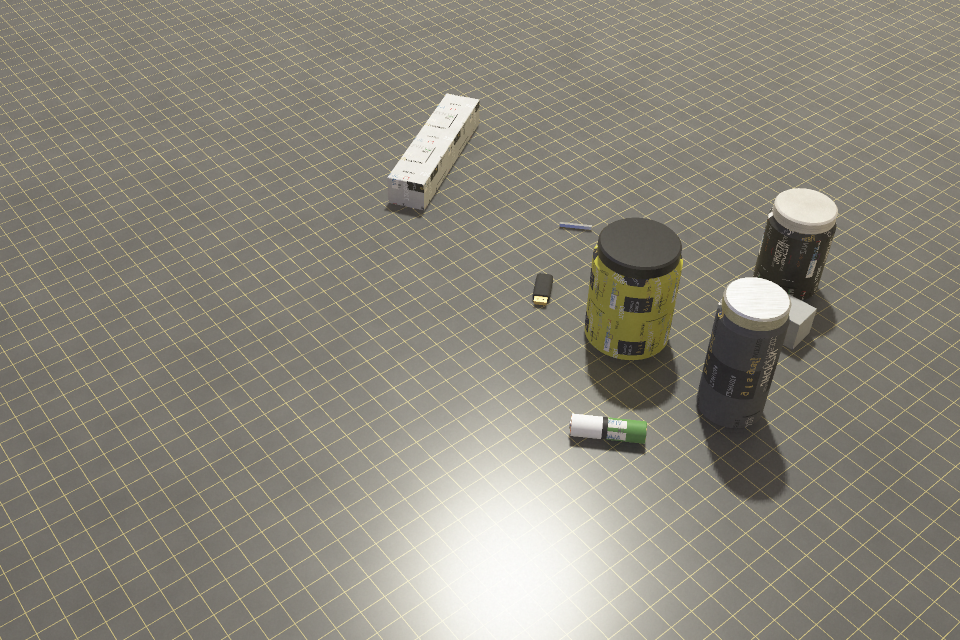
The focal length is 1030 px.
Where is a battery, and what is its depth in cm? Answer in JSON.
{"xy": [608, 428], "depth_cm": 95.7}
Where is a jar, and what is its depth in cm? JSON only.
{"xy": [797, 241], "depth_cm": 105.8}
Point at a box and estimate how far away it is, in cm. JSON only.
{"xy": [433, 152], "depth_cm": 125.5}
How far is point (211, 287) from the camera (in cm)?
112.2
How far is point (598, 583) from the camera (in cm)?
85.6
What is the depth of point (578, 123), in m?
1.38
